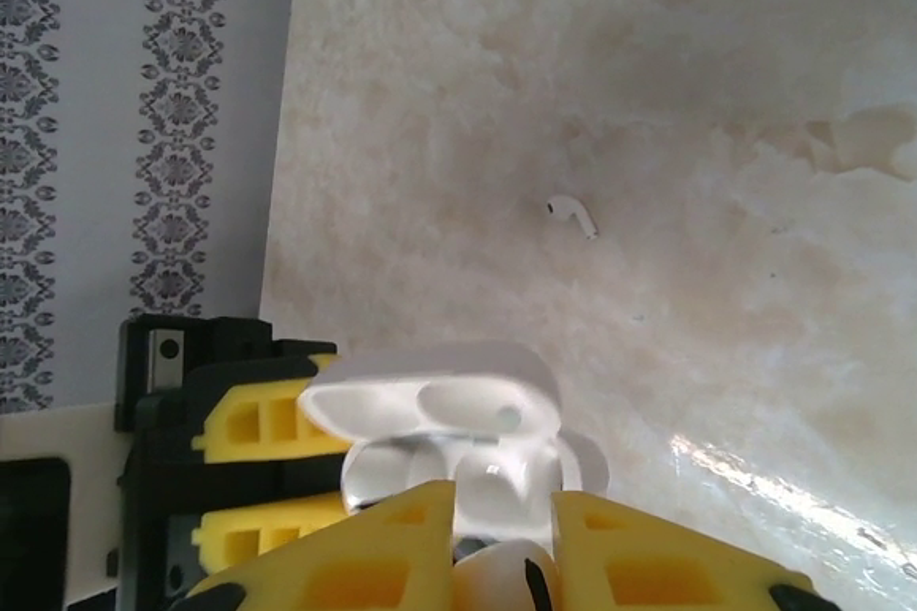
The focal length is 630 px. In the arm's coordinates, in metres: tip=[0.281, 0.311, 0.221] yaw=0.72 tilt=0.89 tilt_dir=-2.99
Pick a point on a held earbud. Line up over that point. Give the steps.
Held earbud: pixel (504, 600)
Going straight down, the gripper lands at: (511, 517)
Offset right in the picture ≈ 0.009 m
Offset up in the picture ≈ -0.007 m
Picture right, in the arm's axes = (cos(yaw), sin(yaw)) = (cos(0.72), sin(0.72)) = (0.752, 0.659)
Picture up, in the arm's axes = (-sin(yaw), cos(yaw)) = (-0.659, 0.752)
Move = offset right · picture right + offset up · picture up = 0.009 · (0.752, 0.659) + (-0.007) · (-0.659, 0.752) = (0.011, 0.001) m
Goal = tip + move = (0.281, 0.311) + (0.011, 0.001) = (0.292, 0.312) m
Length of the move = √(0.011² + 0.001²) = 0.011 m
Lined up already (within 0.02 m)? 0.011 < 0.02, so yes
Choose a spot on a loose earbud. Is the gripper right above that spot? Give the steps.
Loose earbud: pixel (574, 217)
Going straight down, the gripper lands at: (511, 517)
Offset right in the picture ≈ -0.160 m (measured in the arm's xy plane; from this camera angle, the point appears right of the landing spot)
Offset up in the picture ≈ 0.067 m
Picture right, in the arm's axes = (cos(yaw), sin(yaw)) = (cos(0.72), sin(0.72)) = (0.752, 0.659)
Picture up, in the arm's axes = (-sin(yaw), cos(yaw)) = (-0.659, 0.752)
Move = offset right · picture right + offset up · picture up = -0.160 · (0.752, 0.659) + 0.067 · (-0.659, 0.752) = (-0.164, -0.055) m
Goal = tip + move = (0.281, 0.311) + (-0.164, -0.055) = (0.117, 0.256) m
Length of the move = √((-0.164)² + (-0.055)²) = 0.173 m
Lined up (within 0.02 m)? 0.173 ≥ 0.02, so no
